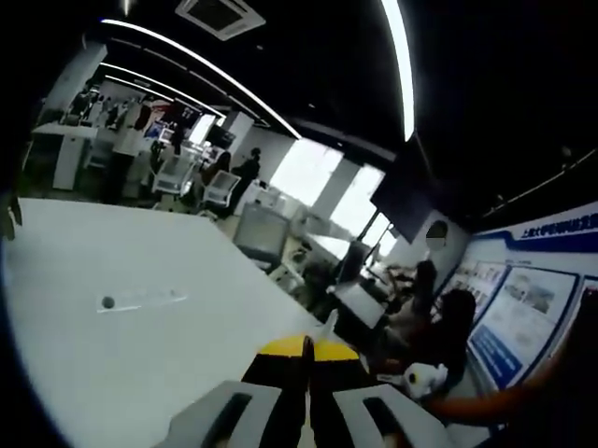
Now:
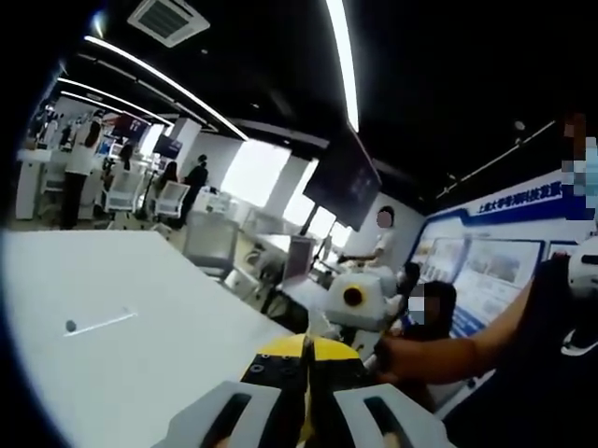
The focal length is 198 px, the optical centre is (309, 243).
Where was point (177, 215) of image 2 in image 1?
[226, 204]
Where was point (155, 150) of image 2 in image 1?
[207, 139]
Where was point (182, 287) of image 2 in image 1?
[233, 276]
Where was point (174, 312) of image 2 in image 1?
[223, 301]
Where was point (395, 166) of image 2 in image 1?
[444, 180]
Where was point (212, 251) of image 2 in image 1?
[262, 244]
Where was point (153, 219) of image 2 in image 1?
[200, 206]
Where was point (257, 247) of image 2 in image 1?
[304, 246]
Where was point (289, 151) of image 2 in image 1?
[341, 154]
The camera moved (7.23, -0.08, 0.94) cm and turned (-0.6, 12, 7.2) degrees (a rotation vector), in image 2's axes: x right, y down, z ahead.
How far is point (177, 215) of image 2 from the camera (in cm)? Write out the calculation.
Same point in image 1: (226, 204)
Lens distortion: too large to triangulate
Estimated depth ≈ 252.8 cm
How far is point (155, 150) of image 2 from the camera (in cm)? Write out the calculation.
Same point in image 1: (207, 139)
Lens distortion: too large to triangulate
Estimated depth ≈ 221.2 cm
